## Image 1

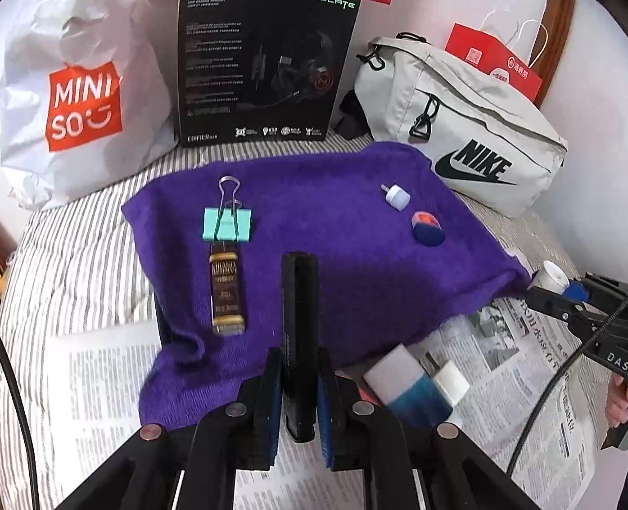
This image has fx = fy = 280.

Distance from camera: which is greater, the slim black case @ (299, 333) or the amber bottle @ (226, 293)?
The amber bottle
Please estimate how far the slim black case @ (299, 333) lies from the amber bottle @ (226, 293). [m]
0.106m
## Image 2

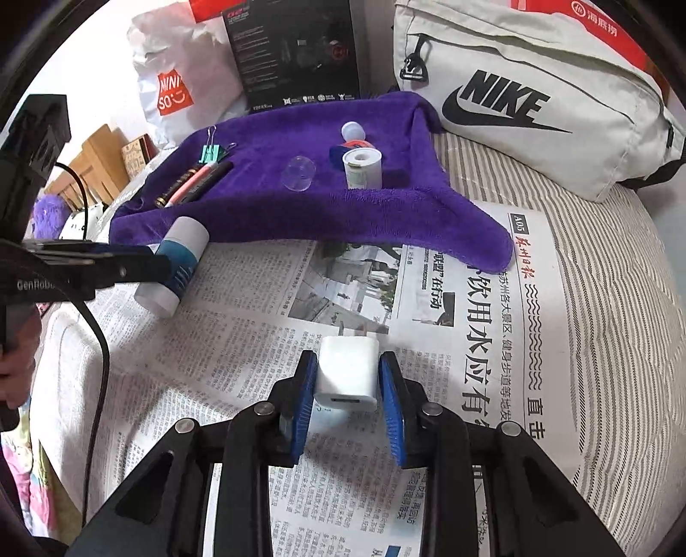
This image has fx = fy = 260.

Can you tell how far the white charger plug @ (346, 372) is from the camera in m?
0.103m
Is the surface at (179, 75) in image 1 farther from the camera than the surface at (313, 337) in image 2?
Yes
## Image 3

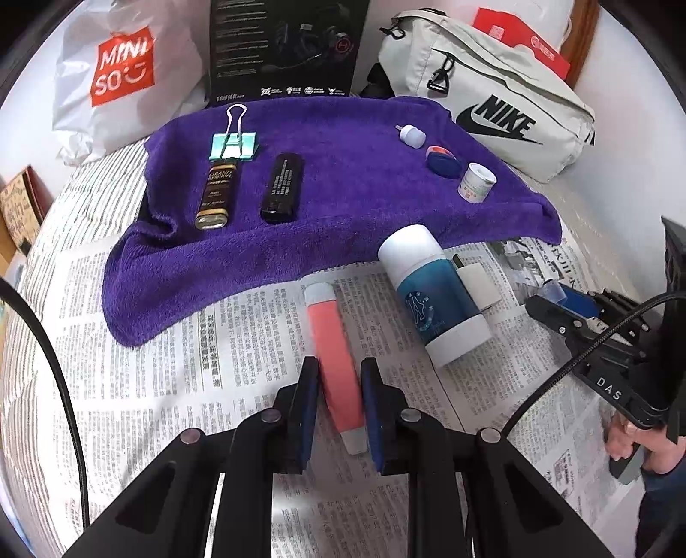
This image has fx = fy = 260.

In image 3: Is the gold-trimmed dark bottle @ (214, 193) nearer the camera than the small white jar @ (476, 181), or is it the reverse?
The gold-trimmed dark bottle
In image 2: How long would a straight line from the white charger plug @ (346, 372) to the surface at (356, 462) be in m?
0.046m
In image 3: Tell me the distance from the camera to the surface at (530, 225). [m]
0.199m
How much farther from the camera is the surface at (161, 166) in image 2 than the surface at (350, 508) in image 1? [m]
0.141m
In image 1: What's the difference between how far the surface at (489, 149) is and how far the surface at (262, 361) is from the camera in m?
0.148m
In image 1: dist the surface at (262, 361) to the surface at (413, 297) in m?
0.143m
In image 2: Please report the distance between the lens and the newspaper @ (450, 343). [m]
0.133m
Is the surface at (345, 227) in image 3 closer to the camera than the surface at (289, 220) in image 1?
Yes
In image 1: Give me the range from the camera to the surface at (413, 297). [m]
0.234m
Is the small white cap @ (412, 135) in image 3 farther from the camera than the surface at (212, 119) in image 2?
No
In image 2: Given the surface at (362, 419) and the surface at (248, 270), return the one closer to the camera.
The surface at (362, 419)
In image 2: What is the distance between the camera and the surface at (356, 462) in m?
0.102m
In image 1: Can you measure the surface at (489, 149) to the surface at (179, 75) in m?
0.415m
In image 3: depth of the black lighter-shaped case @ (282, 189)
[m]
0.169m
